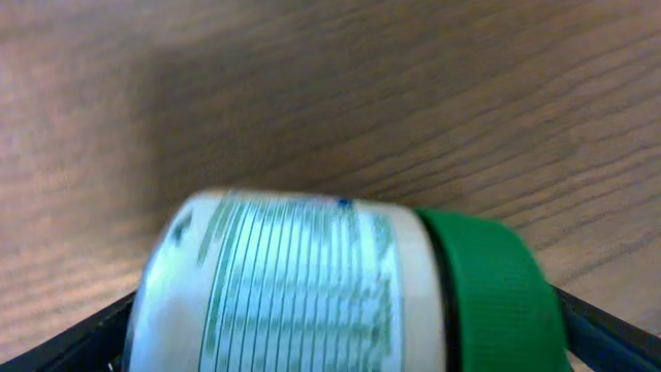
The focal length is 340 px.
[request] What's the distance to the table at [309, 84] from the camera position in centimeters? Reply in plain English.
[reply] I'd say 12.1 cm.
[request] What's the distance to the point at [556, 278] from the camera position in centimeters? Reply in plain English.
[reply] I'd say 13.5 cm.
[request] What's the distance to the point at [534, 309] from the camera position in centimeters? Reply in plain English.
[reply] I'd say 6.9 cm.
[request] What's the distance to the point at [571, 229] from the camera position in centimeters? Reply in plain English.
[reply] I'd say 13.4 cm.
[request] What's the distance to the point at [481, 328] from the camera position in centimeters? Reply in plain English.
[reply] I'd say 6.6 cm.
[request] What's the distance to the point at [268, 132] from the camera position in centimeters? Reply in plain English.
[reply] I'd say 12.1 cm.
